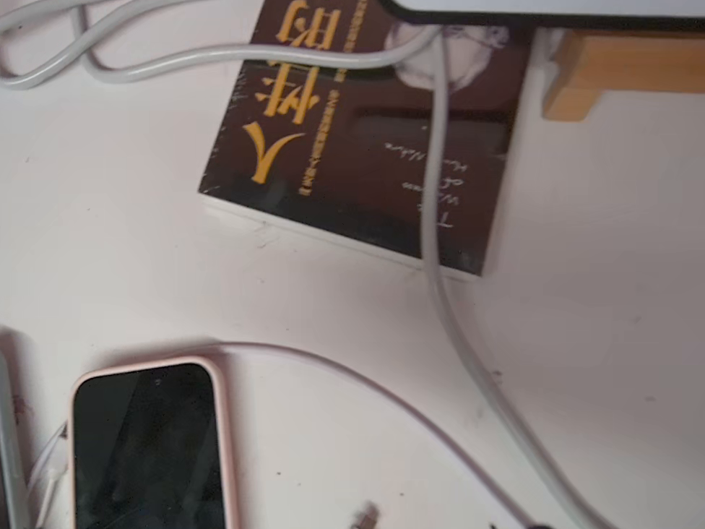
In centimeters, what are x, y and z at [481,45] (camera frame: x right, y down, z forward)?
(6.4, -10.5, 26.9)

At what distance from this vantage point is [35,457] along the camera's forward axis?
0.22 m

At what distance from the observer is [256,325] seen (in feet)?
0.79

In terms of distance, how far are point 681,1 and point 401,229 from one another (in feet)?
0.45

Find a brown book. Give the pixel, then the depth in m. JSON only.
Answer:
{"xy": [362, 157], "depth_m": 0.251}

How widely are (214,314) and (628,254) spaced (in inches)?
8.04

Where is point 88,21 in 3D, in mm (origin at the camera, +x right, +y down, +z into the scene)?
(-161, -138, 278)

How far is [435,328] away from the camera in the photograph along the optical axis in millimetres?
244

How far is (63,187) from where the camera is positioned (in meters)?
0.25

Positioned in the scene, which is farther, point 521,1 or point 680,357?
point 680,357

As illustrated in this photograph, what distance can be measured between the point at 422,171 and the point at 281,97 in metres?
0.08

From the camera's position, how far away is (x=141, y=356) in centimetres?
23.2

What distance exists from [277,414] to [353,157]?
12.5cm

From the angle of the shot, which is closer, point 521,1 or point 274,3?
point 521,1

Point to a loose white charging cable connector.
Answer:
(365, 522)

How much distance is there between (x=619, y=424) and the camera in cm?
23.9

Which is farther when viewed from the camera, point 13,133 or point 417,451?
point 13,133

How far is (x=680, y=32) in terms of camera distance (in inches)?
9.10

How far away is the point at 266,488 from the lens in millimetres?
222
